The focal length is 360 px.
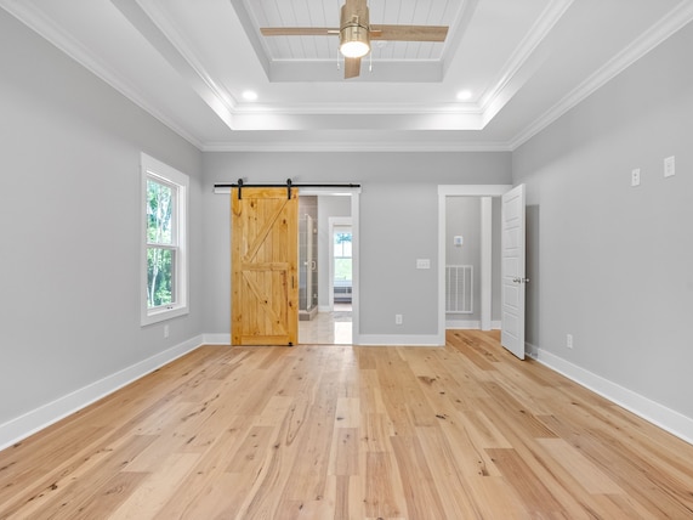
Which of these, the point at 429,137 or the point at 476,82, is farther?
the point at 429,137

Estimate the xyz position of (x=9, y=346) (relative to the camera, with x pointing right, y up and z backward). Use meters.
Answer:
(-1.97, -0.51, -2.18)

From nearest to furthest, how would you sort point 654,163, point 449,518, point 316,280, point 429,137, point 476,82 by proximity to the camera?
point 449,518
point 654,163
point 476,82
point 429,137
point 316,280

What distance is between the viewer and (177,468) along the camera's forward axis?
1.92 m

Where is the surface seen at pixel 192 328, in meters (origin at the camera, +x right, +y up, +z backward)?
(-1.92, -0.85, -4.58)

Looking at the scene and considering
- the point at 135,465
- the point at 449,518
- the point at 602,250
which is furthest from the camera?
the point at 602,250

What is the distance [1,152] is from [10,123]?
7.6 inches

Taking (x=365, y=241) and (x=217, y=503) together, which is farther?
(x=365, y=241)

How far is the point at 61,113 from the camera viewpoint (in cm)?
256

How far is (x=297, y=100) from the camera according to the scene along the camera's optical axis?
3.99 metres

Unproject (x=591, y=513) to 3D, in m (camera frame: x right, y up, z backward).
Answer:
(1.06, -1.09, -1.53)

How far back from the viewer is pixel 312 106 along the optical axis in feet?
13.4

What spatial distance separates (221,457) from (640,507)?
204 cm

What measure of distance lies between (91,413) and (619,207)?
4219mm

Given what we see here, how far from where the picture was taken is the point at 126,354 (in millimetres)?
3293

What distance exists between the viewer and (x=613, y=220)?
2824 millimetres

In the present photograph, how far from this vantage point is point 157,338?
3788mm

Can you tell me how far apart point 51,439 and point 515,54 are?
4348 mm

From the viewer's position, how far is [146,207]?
355cm

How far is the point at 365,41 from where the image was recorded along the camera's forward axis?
2056 mm

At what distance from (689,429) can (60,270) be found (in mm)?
4162

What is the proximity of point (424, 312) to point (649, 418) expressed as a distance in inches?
102

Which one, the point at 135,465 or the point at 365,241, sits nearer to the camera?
the point at 135,465
